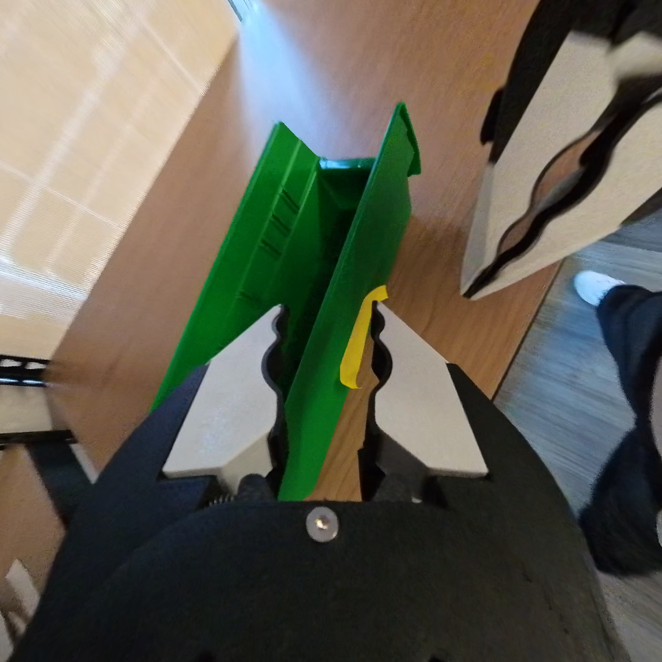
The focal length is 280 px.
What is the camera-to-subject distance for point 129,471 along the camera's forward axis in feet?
0.205

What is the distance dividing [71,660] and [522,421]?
140.4cm

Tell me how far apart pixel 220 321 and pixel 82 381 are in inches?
14.60

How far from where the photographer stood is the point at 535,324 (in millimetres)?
1198

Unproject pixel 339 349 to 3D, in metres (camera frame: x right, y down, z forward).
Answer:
(0.006, 0.013, 0.195)

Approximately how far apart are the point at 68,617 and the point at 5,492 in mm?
649

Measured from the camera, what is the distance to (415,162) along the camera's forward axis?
0.726 ft

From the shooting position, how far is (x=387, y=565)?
0.148 ft

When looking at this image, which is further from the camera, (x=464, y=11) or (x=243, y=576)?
(x=464, y=11)

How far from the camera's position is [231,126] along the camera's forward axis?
1.422 feet

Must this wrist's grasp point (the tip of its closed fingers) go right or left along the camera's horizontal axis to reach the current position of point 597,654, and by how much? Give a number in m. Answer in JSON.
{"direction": "right", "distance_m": 0.038}

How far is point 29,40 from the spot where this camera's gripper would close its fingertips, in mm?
535

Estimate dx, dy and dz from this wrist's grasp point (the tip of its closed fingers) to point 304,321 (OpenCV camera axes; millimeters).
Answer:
(-26, 5, 125)

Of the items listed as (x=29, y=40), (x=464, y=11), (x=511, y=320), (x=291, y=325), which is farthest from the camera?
(x=29, y=40)

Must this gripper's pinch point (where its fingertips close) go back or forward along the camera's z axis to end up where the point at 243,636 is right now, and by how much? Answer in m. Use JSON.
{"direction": "back", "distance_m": 0.114}

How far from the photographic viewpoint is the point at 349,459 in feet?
0.742

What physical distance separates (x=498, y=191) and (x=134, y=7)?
1.970 ft

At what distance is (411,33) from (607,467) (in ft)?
2.802

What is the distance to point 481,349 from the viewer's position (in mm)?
207

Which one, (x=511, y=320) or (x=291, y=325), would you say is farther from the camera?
(x=291, y=325)

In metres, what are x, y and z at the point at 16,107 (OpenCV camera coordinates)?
(-0.397, -0.283, 0.351)

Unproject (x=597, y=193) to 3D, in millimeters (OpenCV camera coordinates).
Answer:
(109, -56, 113)

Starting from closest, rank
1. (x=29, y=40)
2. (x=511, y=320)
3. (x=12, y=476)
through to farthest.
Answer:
(x=511, y=320) → (x=29, y=40) → (x=12, y=476)

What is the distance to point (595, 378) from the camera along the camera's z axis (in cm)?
107.2

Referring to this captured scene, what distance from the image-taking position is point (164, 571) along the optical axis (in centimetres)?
4.5

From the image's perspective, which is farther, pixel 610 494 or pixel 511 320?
pixel 610 494

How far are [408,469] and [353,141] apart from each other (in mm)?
354
